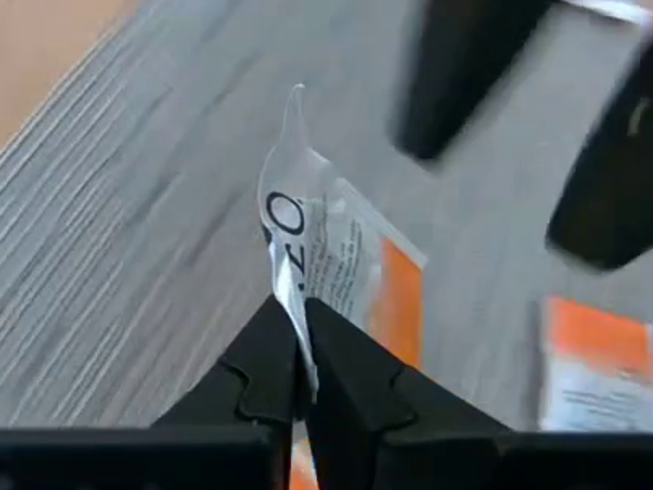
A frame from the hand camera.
Is the distance from the camera to the spot at pixel (349, 42) smaller than the distance from the camera to the spot at pixel (65, 199)? True or false? False.
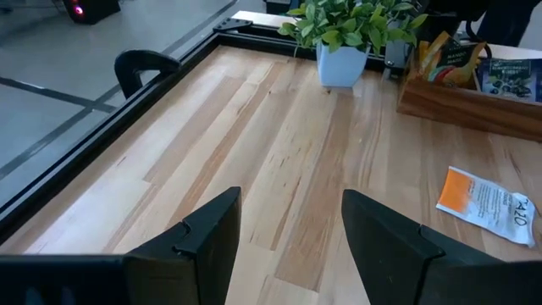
Is the distance from the camera to the spot at pixel (521, 102) smaller than the distance from the camera to the spot at pixel (382, 201)? True or false? False.
